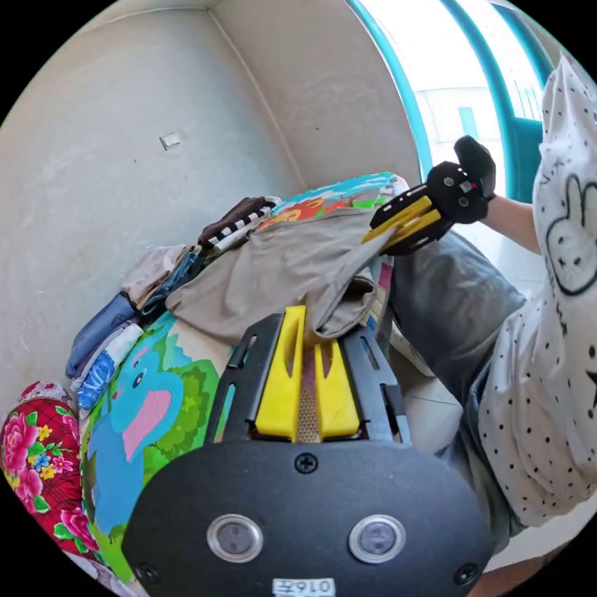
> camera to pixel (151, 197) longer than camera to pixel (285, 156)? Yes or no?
No.
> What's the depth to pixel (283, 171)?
About 1.72 m.
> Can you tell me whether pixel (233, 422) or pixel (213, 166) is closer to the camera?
Pixel (233, 422).
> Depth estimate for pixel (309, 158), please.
About 1.63 m.
